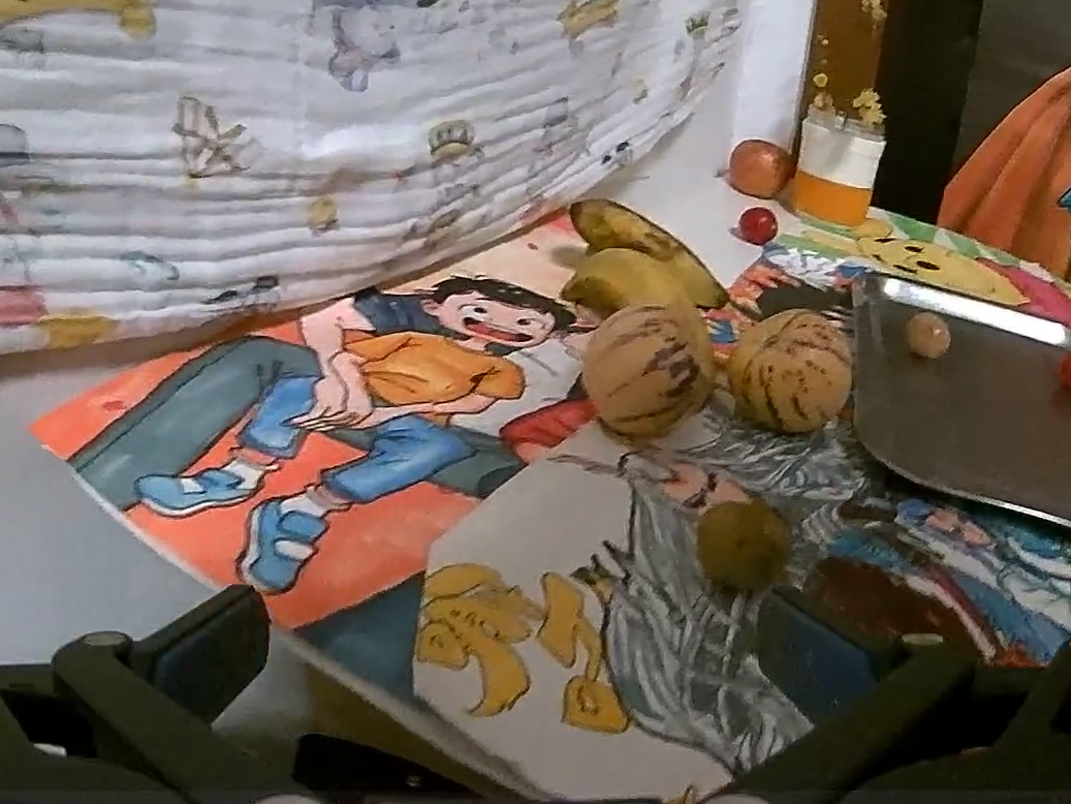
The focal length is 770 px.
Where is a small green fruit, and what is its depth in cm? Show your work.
Position in the image: (744, 545)
Opposite edges: (740, 498), (746, 594)
Span in the image = √((746 - 740)² + (594 - 498)²) = 96 px
True span ≈ 2.9 cm
Distance from the camera = focal length · true span / span in the image = 770 · 2.9 / 96 = 23.3 cm
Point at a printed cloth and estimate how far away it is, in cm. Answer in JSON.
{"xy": [145, 2], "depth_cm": 20.6}
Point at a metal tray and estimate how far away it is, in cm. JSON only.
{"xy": [1012, 436], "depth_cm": 34.7}
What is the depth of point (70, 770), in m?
0.060
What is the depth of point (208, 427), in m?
0.269
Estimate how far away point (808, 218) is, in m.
0.697
